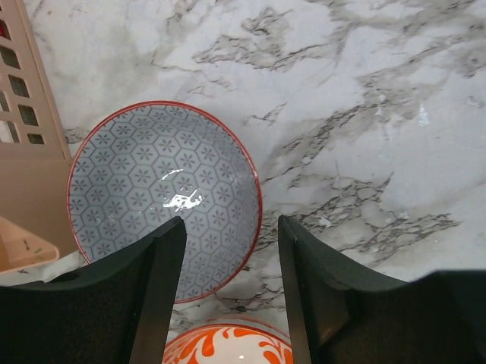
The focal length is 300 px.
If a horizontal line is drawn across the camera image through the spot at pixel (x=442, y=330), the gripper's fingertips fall above it.
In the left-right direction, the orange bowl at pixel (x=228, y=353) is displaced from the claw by 0.6 cm to the left.
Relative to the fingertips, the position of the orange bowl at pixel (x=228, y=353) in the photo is lower.
